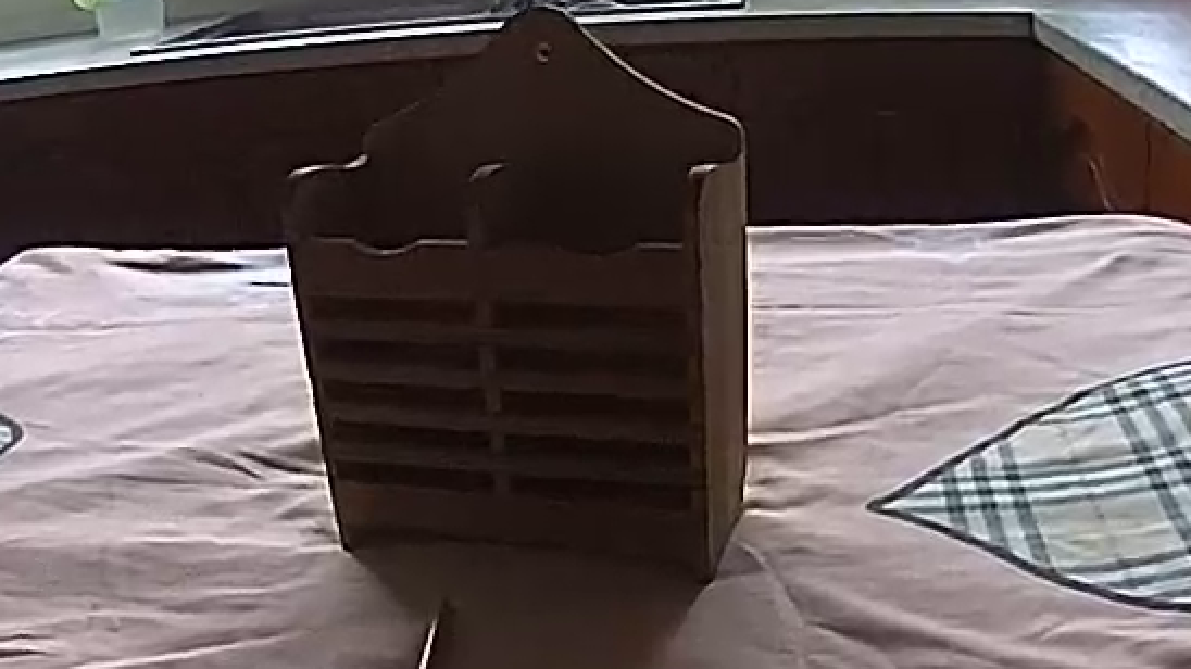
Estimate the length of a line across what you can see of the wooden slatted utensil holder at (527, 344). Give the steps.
Real size ≈ 19.2 cm
Edges: (517, 11), (517, 548)
Size in pixels = 548 − 11 = 537 px
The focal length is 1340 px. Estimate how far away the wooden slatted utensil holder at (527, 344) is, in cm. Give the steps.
Depth = focal length × real size ÷ size in pixels = 1340 × 19.2 ÷ 537 = 47.9 cm
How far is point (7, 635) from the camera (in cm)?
42.2
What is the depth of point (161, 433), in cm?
58.7
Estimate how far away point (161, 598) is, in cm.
44.9
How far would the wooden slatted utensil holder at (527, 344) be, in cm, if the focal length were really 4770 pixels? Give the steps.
Depth = focal length × real size ÷ size in pixels = 4770 × 19.2 ÷ 537 = 170.5 cm
